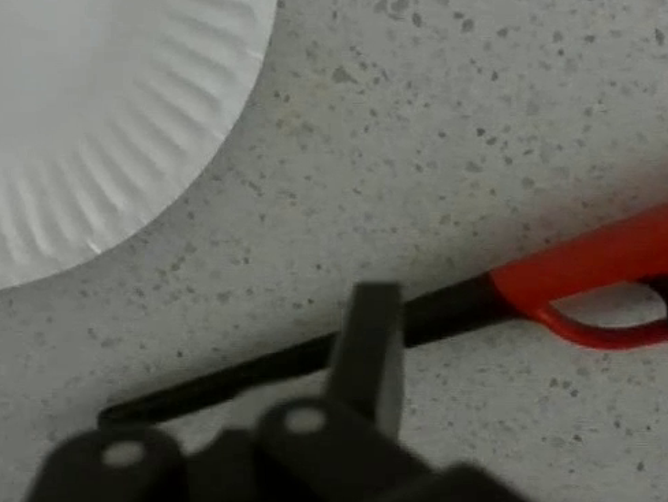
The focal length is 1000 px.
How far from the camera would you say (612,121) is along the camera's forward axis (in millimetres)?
284

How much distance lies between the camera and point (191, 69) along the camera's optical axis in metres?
0.288

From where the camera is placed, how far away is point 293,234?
314 mm

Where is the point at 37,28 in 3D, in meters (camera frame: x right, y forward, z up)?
(-0.082, 0.295, 0.063)

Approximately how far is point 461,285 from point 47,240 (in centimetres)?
12.4

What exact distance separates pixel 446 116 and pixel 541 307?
0.063 m

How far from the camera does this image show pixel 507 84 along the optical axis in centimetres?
28.4

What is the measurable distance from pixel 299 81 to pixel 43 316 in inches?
4.64

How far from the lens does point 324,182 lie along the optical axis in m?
0.305

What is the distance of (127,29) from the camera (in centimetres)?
29.0

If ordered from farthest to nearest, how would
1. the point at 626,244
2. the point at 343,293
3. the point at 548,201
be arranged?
the point at 343,293
the point at 548,201
the point at 626,244

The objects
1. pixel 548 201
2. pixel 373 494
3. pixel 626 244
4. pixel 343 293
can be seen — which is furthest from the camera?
pixel 343 293

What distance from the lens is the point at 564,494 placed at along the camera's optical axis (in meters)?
0.340

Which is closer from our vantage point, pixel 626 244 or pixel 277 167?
pixel 626 244

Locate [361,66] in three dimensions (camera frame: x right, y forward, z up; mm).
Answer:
(8, 288, 53)

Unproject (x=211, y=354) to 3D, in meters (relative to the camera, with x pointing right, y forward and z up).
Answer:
(-0.039, 0.339, -0.034)

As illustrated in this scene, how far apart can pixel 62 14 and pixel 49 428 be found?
147 millimetres

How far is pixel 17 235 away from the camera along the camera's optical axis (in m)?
0.315

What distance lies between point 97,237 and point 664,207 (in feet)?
0.549

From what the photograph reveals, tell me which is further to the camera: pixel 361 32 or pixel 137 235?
pixel 137 235

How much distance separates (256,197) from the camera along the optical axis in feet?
1.018

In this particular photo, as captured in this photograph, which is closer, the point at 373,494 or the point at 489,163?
the point at 373,494

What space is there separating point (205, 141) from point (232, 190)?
22 mm
